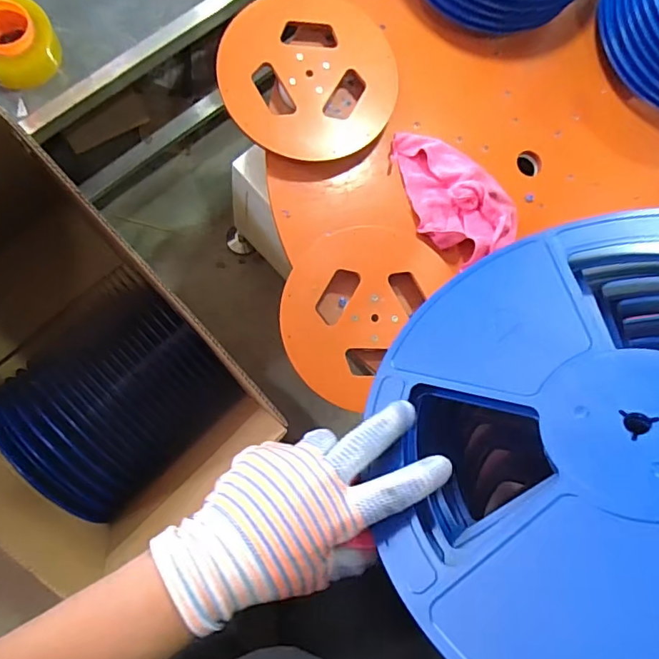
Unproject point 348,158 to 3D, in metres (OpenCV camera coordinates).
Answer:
(0.028, -0.269, 0.795)

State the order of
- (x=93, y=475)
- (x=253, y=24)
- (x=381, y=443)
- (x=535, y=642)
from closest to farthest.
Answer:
(x=535, y=642)
(x=381, y=443)
(x=253, y=24)
(x=93, y=475)

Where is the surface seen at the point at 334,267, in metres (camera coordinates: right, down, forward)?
(0.006, -0.091, 0.738)

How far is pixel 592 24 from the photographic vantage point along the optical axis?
91.1 centimetres

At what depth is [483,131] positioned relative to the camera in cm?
86.0

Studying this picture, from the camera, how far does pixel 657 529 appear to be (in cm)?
25.2

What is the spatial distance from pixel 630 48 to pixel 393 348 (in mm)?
798

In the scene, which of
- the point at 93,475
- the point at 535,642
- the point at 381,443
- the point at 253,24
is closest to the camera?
the point at 535,642

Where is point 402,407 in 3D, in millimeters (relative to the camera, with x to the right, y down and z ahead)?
(48, 52, 334)

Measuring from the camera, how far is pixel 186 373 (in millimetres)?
895

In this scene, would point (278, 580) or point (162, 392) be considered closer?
point (278, 580)

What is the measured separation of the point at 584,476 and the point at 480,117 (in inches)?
28.85

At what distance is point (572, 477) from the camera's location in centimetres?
28.4

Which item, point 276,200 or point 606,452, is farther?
point 276,200

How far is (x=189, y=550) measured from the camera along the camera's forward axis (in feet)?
0.925

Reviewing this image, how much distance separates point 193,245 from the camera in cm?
124.5

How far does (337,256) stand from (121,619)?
56.3 centimetres

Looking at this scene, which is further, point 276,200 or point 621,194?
point 621,194

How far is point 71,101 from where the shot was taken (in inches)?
32.13

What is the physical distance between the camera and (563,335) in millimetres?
335

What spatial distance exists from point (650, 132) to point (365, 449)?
0.895 m

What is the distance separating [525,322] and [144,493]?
0.816 meters

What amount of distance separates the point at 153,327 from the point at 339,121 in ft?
1.533
